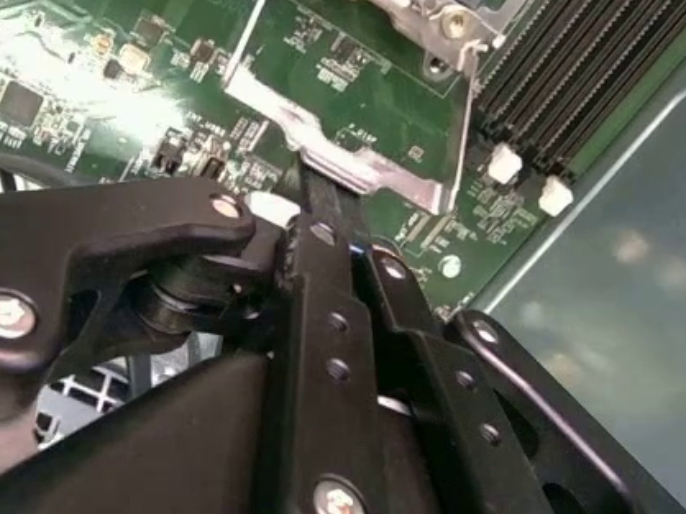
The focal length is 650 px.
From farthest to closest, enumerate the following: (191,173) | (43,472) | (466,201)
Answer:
(466,201)
(191,173)
(43,472)

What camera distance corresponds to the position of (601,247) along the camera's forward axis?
0.666 feet

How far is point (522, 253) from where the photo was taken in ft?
0.754

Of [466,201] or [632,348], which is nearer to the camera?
[632,348]

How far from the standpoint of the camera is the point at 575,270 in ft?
0.681

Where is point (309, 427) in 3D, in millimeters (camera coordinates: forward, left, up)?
(71, 4, -18)

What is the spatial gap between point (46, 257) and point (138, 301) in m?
0.037

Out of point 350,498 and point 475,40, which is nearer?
point 350,498

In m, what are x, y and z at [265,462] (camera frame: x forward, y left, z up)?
(0.069, 0.008, -0.022)

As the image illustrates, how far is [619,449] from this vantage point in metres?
0.110

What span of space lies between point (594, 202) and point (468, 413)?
144 mm

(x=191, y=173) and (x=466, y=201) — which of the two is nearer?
(x=191, y=173)

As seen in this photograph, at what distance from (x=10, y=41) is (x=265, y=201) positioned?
3.92 inches

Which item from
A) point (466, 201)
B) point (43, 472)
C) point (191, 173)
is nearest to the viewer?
point (43, 472)

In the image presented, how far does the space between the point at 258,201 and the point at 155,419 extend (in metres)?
0.075

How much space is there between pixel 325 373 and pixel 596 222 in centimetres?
15.3

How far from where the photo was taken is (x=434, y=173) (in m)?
0.211

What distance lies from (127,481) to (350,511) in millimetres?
22

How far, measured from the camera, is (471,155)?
20.0 cm

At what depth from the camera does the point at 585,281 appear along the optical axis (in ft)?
0.663

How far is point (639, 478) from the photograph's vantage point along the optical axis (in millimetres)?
105

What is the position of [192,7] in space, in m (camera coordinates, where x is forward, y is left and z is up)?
(0.177, 0.042, 0.071)

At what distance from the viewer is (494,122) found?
0.196 m
